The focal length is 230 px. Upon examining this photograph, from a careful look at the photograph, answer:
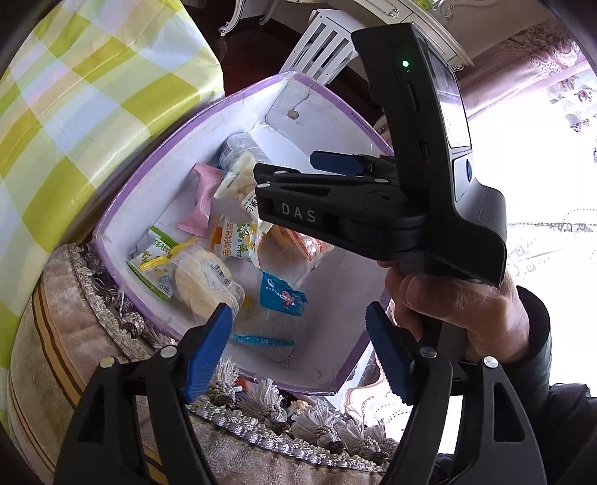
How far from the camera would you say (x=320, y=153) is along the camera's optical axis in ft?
0.67

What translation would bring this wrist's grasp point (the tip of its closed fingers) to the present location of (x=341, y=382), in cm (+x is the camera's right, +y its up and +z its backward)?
(3.9, -8.8, -5.2)

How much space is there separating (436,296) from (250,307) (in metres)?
0.19

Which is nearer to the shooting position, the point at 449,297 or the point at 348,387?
the point at 449,297

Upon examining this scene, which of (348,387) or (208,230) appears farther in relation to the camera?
(348,387)

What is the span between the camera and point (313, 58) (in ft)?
2.64

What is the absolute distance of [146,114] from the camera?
122 millimetres

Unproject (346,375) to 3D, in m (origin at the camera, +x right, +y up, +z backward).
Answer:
(0.044, -0.118, -0.186)

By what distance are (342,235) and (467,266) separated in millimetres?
50

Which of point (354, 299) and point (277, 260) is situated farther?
point (277, 260)

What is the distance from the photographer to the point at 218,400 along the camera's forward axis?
9.7 cm

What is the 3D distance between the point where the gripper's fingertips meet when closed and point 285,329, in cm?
13.7

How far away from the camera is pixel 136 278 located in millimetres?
173

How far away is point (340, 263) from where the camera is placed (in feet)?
1.13

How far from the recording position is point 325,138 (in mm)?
323

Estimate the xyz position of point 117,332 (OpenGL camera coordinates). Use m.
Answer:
(-0.101, -0.047, -0.091)

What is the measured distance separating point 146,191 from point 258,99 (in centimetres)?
16.9

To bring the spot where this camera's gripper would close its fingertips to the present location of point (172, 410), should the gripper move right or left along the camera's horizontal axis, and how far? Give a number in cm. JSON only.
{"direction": "left", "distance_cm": 3.6}

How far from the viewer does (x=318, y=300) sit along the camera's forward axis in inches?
12.33

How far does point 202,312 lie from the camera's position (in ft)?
0.63

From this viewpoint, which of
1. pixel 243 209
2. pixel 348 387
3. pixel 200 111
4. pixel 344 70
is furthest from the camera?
pixel 344 70

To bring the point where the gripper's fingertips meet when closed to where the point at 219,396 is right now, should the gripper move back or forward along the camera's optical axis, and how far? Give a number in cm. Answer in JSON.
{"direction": "back", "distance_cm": 3.2}

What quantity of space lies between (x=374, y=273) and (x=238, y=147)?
0.759 feet

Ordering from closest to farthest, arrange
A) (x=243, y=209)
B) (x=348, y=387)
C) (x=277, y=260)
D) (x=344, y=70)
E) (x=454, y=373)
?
(x=454, y=373) → (x=243, y=209) → (x=277, y=260) → (x=348, y=387) → (x=344, y=70)

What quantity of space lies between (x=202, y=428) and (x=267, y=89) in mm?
315

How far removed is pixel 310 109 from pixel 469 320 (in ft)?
1.05

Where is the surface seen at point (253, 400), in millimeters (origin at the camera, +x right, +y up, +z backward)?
(-30, -99, -123)
